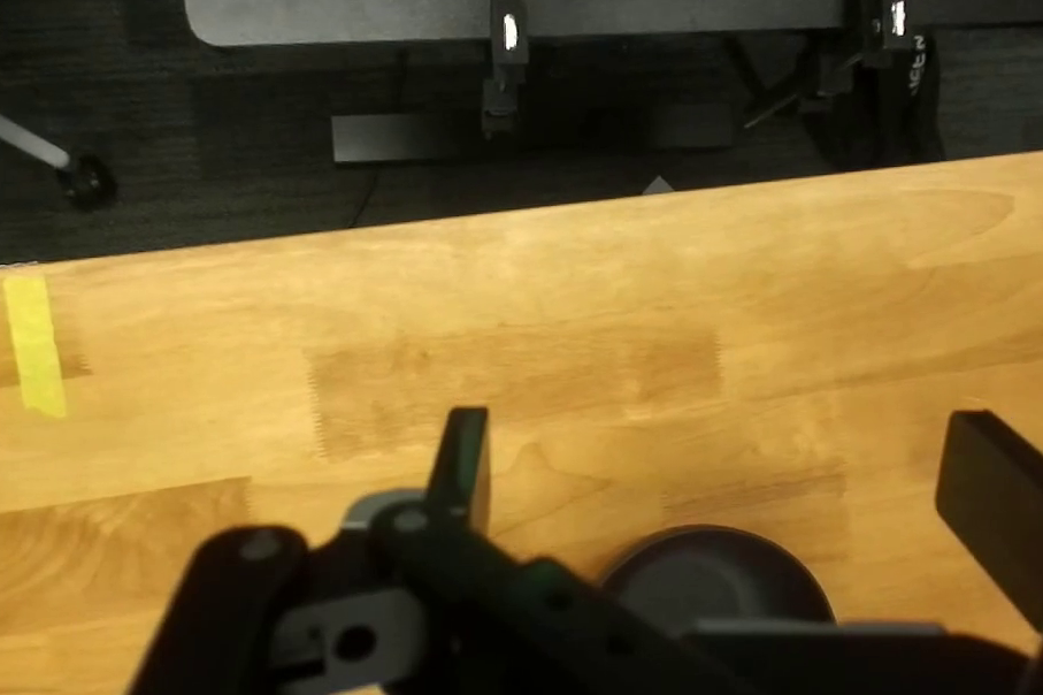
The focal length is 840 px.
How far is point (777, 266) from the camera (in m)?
0.580
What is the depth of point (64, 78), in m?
1.233
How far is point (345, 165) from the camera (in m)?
1.264
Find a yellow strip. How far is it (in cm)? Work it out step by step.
Location: (27, 293)
Edge pixels: (22, 275), (46, 414)
Size in the image = √((46 - 22)² + (414 - 275)²) = 141 px
True size ≈ 8.9 cm
Depth = focal length · true size / size in the image = 840 · 8.9 / 141 = 53.0 cm
